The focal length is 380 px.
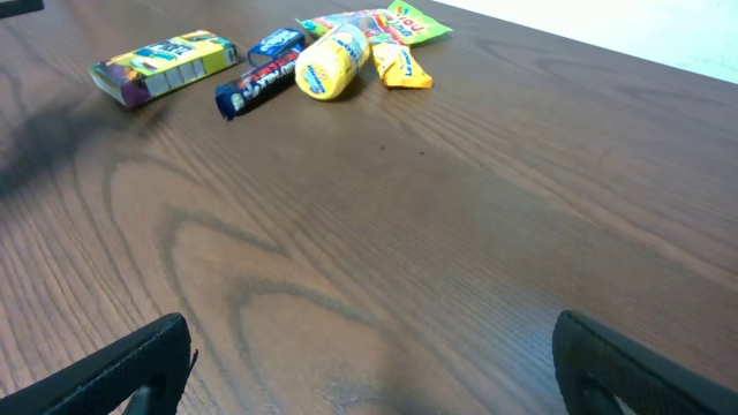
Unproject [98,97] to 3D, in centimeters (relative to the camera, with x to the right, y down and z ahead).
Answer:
(-30.9, -12.5, 42.9)

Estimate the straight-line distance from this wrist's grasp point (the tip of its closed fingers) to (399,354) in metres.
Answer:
0.142

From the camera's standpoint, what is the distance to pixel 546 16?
0.565 metres

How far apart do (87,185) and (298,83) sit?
0.740 feet

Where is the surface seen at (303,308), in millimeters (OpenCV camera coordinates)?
(-41, 68, 246)

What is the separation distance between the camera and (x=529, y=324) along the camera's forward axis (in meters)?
0.238

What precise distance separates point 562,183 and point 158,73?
431 millimetres

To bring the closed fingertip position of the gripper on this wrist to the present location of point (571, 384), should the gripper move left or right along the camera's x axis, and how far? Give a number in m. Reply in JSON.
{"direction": "right", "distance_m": 0.048}

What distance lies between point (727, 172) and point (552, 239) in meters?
0.204

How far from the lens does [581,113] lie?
407 mm

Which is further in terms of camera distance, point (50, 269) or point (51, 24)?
point (51, 24)

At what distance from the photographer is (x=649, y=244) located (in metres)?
0.282

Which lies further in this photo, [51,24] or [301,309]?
[51,24]

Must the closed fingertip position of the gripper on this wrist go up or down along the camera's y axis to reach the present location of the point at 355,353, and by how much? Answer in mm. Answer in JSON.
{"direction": "down", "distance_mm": 54}

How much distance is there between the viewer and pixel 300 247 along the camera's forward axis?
28.0 centimetres

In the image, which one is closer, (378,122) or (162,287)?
(162,287)

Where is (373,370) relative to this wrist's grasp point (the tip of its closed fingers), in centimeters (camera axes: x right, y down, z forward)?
(0.5, 6.2, 12.3)

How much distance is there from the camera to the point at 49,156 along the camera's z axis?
0.355 m

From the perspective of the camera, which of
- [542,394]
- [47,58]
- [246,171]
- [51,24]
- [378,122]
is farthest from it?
[51,24]

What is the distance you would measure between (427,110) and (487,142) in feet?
0.257

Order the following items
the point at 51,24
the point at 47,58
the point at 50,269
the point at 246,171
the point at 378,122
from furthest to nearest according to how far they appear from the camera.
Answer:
the point at 51,24
the point at 47,58
the point at 378,122
the point at 246,171
the point at 50,269

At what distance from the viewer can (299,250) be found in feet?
0.912

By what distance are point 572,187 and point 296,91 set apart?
1.007 ft

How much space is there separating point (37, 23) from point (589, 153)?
80.0cm

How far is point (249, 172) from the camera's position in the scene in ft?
1.108

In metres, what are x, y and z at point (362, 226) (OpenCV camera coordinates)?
(-0.002, 0.016, 0.294)

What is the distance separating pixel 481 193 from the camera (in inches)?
12.62
